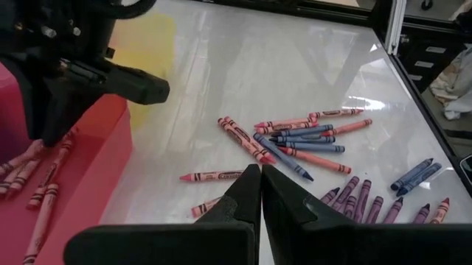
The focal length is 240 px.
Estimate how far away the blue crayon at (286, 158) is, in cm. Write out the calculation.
Actual size ~ 9.3 cm
Edge pixels: (254, 134), (313, 180)
Apparent size = sqrt((313 - 254)**2 + (180 - 134)**2) = 75 px
Distance = focal length * actual size / apparent size = 240 * 9.3 / 75 = 29.8 cm
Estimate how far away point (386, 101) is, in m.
0.42
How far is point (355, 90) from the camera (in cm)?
42.7
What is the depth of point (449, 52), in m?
0.61
